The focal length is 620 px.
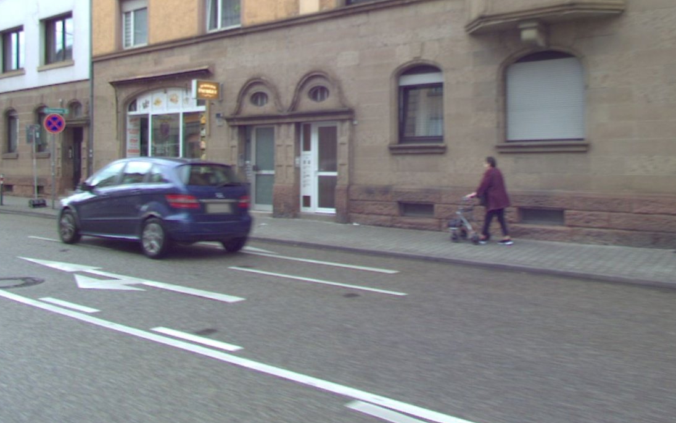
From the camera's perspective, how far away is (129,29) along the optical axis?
1990 centimetres

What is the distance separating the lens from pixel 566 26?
437 inches

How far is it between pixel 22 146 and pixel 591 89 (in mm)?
21324

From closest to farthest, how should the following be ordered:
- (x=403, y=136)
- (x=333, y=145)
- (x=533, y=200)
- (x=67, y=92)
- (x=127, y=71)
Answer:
(x=533, y=200) → (x=403, y=136) → (x=333, y=145) → (x=127, y=71) → (x=67, y=92)

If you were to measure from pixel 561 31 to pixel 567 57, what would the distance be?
1.60 feet

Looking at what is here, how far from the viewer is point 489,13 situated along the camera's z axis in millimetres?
11184

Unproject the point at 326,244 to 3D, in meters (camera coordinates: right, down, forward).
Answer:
(-0.21, 0.60, 11.83)

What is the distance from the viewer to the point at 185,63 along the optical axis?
17.7 m

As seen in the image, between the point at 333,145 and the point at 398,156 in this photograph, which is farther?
the point at 333,145

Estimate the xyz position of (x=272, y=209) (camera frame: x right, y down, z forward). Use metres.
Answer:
(-0.99, -0.04, 9.44)

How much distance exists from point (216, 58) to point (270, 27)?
2233 mm

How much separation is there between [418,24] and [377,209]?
4036 millimetres

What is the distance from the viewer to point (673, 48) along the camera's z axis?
10064 millimetres

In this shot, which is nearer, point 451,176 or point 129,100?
point 451,176

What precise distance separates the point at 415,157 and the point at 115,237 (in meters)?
6.32

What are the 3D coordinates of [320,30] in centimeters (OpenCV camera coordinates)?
(-42, -427, 1461)

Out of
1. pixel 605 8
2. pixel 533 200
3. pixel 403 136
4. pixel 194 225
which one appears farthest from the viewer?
pixel 403 136

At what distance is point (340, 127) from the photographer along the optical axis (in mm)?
14297

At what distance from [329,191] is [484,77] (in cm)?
574

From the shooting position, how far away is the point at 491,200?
11169 mm

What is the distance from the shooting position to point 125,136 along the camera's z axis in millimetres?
19964

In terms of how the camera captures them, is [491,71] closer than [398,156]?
Yes

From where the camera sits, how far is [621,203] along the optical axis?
10.7m
